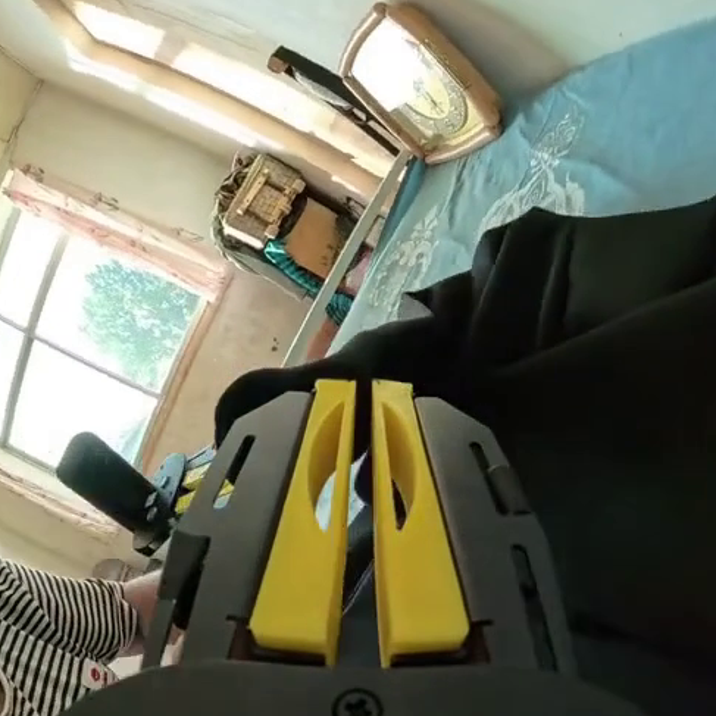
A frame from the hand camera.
Input: The spot at pixel <58, 534> vs the spot at pixel <487, 65>: is the first one farther from the camera?
Output: yes
Input: The spot at pixel <97, 224> vs the spot at pixel <643, 105>: is the first one farther from the camera?
Output: yes
Input: The spot at pixel <530, 68> vs the spot at pixel <84, 303>: is the first one farther from the camera?
Output: no
Input: If I'm looking through this camera, how far away is the spot at pixel <81, 530> (m)? Round it. Leave out the unit.
Output: 3.4
Input: Please estimate how far the spot at pixel <58, 534> lies from the spot at pixel <487, 65>. Report lengths in m. Round it. Leave out the unit.
Output: 5.0
Input: How far do you reckon the spot at pixel <97, 224> is from the spot at pixel <84, 303> (m)? Round it. Leave out the unit.
Output: 0.8
